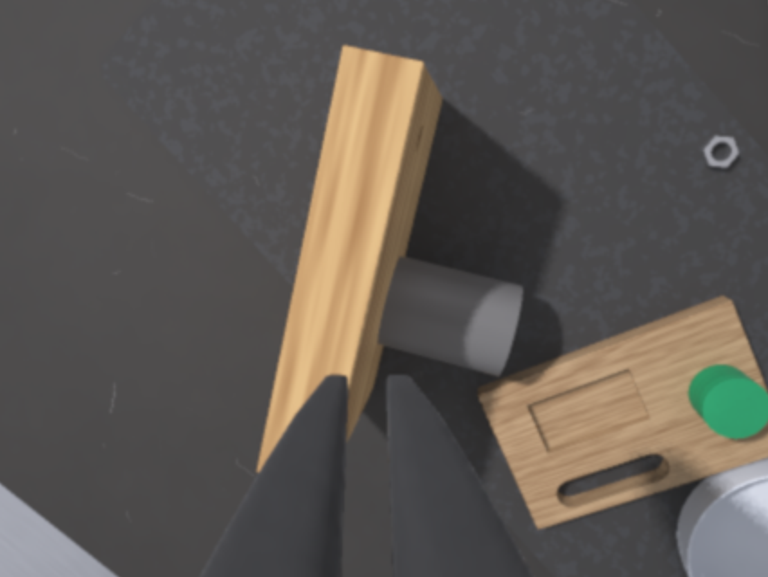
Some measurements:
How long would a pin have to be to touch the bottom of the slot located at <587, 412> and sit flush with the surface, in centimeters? 0.6 cm
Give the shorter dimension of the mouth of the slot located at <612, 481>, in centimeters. 1.5 cm
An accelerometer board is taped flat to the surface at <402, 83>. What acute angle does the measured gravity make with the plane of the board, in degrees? 90 deg
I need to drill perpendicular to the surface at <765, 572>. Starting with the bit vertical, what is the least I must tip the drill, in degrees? 0 deg
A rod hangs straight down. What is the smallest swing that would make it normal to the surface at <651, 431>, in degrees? 1 deg
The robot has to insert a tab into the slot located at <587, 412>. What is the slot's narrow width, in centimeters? 2.8 cm
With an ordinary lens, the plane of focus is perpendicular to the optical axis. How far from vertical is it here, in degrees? 77 deg
